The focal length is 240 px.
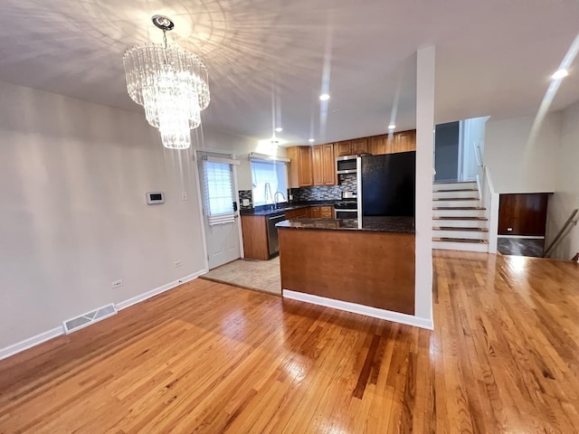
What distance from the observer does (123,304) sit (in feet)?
9.26

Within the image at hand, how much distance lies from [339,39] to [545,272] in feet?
13.0

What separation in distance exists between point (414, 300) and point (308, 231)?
3.93ft

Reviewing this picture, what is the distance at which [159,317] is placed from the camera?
2580mm

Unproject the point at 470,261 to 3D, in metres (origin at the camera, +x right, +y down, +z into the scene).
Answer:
(2.86, 0.71, 3.74)

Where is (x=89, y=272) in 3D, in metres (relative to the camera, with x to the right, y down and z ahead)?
(-2.16, 0.60, 2.56)

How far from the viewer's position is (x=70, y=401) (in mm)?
1579

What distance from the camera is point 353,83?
2.47 meters

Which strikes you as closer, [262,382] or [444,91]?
[262,382]

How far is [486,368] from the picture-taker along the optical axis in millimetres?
1647

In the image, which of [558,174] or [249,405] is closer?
[249,405]

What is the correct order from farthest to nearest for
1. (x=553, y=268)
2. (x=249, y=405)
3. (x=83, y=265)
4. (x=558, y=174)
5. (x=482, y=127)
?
(x=482, y=127) → (x=558, y=174) → (x=553, y=268) → (x=83, y=265) → (x=249, y=405)

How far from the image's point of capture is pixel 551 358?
1.70m

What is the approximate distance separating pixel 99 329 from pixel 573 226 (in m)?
6.76

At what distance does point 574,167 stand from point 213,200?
5.90 m

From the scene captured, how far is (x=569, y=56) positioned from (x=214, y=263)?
15.9 feet

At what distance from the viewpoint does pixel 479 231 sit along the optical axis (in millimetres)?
4297

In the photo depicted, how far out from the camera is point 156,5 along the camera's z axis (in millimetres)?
1321

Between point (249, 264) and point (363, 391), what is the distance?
2.94 m

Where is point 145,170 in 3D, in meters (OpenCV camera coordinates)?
(-1.85, -0.60, 3.04)

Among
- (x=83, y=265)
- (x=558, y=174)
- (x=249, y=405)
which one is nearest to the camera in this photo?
(x=249, y=405)

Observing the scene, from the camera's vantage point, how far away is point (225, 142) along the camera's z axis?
4.16 metres
